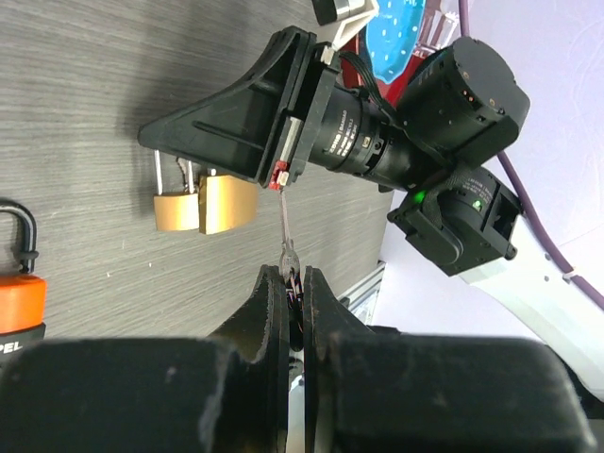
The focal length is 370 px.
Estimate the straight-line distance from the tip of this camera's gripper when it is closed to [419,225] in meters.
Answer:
0.141

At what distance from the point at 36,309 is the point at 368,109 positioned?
0.238 metres

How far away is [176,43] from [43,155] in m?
0.114

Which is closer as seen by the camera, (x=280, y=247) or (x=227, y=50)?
(x=227, y=50)

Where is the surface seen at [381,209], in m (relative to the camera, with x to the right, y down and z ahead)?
(0.158, -0.037, 0.747)

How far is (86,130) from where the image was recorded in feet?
0.717

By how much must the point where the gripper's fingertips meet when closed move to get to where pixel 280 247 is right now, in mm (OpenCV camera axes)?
(-24, 5, 303)

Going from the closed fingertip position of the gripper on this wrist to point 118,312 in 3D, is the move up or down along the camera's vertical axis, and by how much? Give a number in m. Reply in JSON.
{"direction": "down", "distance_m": 0.045}

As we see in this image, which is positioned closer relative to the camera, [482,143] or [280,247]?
[482,143]

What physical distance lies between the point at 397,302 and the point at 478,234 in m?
0.670

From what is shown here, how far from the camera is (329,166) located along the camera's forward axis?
0.268 metres

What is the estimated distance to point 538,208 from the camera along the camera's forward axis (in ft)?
2.285

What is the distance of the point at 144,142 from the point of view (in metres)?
0.229

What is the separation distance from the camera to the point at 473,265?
27.5 centimetres

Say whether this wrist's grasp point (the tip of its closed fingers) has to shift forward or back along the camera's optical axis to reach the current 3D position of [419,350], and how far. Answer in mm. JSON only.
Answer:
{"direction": "back", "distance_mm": 116}

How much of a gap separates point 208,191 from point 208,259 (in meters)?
0.075

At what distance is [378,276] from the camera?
872 millimetres

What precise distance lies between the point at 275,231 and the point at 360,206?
25.2 cm

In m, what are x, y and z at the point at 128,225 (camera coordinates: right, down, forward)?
(-0.124, -0.002, 0.262)

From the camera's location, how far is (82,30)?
0.661 feet

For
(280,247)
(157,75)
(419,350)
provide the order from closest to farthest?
1. (419,350)
2. (157,75)
3. (280,247)

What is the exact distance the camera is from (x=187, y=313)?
1.123ft

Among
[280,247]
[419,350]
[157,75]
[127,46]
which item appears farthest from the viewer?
[280,247]

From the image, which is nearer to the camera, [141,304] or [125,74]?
[125,74]

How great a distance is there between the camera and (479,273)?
0.292 m

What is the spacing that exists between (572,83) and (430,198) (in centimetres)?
58.8

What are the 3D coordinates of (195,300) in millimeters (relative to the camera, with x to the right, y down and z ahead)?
(-101, 68, 347)
